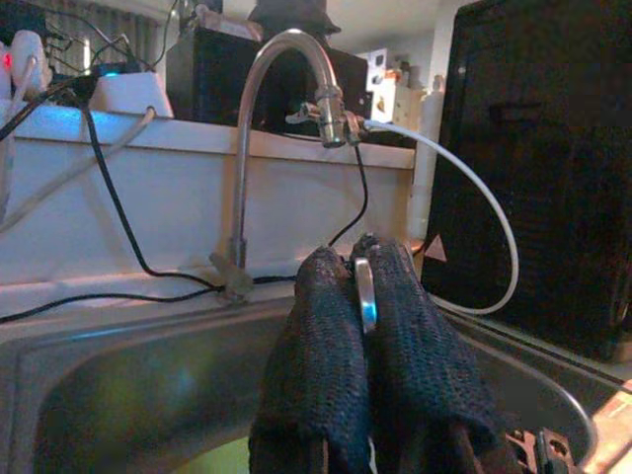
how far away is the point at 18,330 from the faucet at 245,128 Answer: 13.1 in.
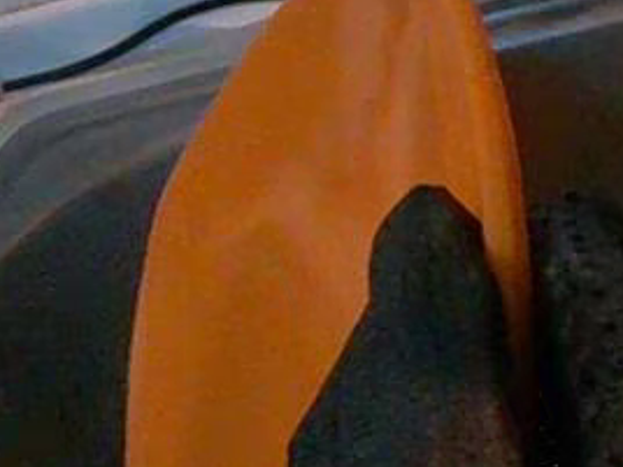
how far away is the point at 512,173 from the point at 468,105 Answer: 0.4 in.
